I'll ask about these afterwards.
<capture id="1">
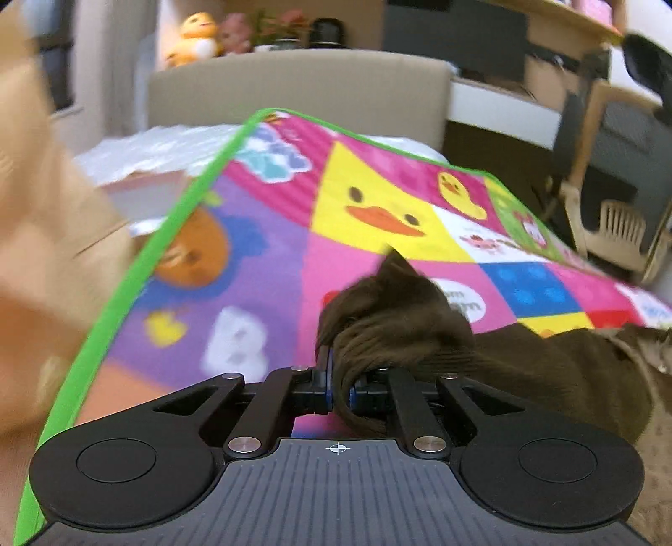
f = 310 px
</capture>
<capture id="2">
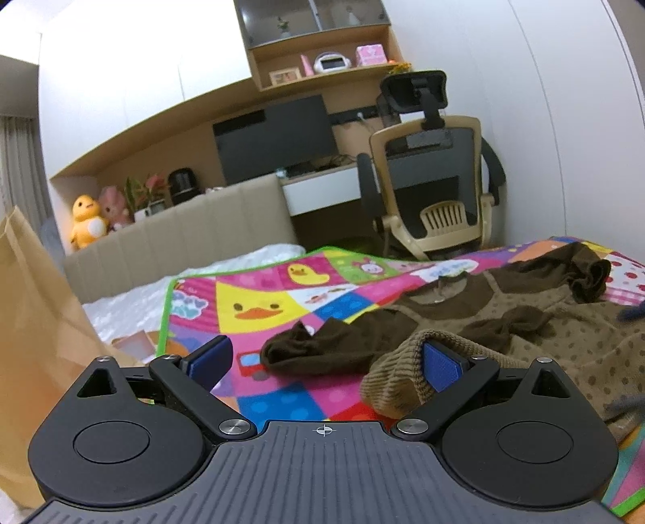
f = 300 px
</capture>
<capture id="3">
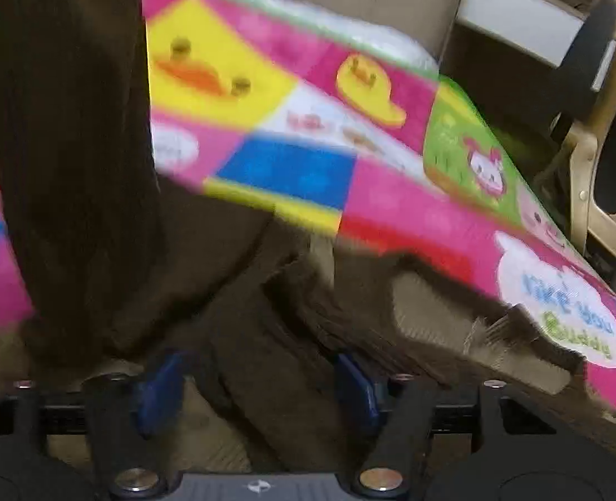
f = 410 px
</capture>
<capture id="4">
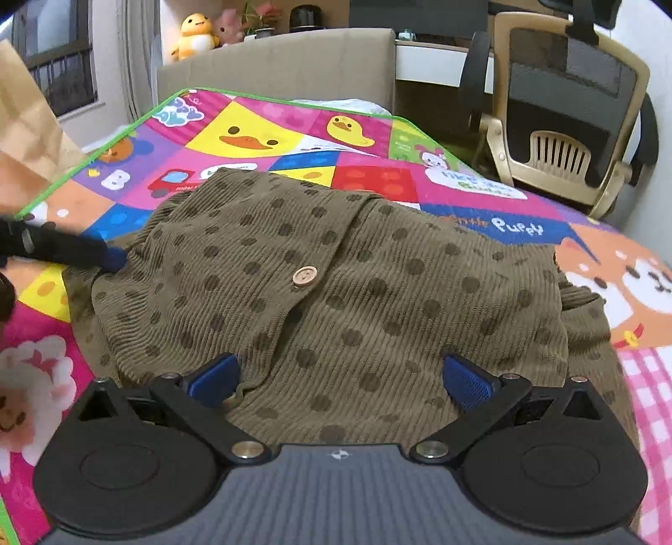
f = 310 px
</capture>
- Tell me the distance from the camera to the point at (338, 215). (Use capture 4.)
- The camera is 6.9 inches from the point at (338, 215).
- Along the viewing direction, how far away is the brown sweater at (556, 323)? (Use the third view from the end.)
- I'd estimate 12.1 inches.
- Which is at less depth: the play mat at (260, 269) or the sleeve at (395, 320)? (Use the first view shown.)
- The sleeve is nearer.
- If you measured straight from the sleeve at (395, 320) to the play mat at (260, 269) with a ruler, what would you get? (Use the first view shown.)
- About 4.5 inches.
